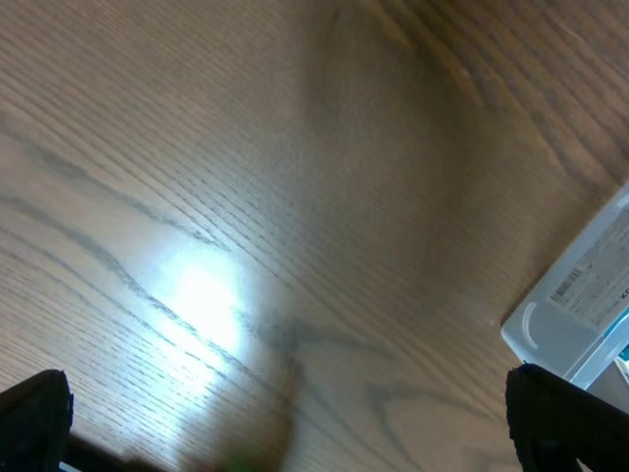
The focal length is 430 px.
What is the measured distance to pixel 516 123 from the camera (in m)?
0.29

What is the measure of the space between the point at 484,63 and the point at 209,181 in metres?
0.20

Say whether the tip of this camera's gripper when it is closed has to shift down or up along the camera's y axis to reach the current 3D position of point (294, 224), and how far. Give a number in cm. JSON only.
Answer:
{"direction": "up", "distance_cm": 4.2}

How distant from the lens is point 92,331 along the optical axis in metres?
0.31

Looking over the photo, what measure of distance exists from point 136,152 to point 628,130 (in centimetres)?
33.9

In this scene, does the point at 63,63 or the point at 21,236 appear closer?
the point at 63,63

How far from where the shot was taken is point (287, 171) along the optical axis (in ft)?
0.96

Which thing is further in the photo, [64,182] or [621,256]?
[64,182]

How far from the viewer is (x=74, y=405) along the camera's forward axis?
0.33m

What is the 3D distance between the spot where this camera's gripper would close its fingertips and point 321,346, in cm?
23.7

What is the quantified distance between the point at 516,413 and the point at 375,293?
8.89 inches

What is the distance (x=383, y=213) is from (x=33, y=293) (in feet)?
0.86

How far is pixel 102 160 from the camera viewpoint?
11.17 inches

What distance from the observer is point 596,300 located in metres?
0.26

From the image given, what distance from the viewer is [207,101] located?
0.915 ft

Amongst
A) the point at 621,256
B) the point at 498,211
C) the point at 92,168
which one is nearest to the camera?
the point at 621,256

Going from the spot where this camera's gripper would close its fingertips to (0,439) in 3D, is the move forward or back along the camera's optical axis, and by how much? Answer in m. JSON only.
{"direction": "back", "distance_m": 0.024}

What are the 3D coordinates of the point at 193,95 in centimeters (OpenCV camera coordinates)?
(-8.0, -9.3, 27.7)

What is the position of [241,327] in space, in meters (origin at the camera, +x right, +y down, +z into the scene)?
(-0.055, 0.069, 0.319)

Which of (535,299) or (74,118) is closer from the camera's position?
(74,118)

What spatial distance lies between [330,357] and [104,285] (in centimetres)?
17.7

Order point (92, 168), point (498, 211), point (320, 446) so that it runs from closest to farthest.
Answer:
point (92, 168), point (498, 211), point (320, 446)

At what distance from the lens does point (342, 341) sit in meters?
0.33

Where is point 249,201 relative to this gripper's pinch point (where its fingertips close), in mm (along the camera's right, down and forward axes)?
(-41, -58, 201)

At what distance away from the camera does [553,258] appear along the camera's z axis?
320 millimetres

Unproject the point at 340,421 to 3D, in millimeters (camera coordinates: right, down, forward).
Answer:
(20, 150, 344)

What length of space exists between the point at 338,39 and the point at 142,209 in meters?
0.17
